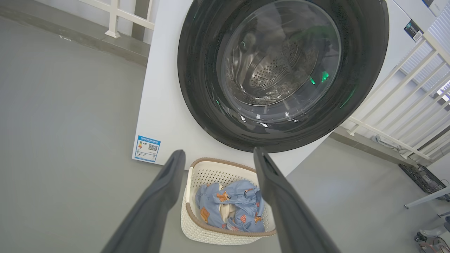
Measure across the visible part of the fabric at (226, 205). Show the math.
Physical size ≈ 20.1 cm
Opposite edges: (197, 206), (263, 205)
Size in pixels = sqrt((263 - 197)^2 + (206 - 205)^2) = 66 px
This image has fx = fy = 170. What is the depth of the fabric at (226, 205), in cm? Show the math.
Depth = focal length * physical size / size in pixels = 170 * 20.1 / 66 = 51.8 cm
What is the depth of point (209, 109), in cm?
43.5
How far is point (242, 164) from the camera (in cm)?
62.6
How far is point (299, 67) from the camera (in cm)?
46.1
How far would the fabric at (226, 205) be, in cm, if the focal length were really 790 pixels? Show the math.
Depth = focal length * physical size / size in pixels = 790 * 20.1 / 66 = 240.6 cm
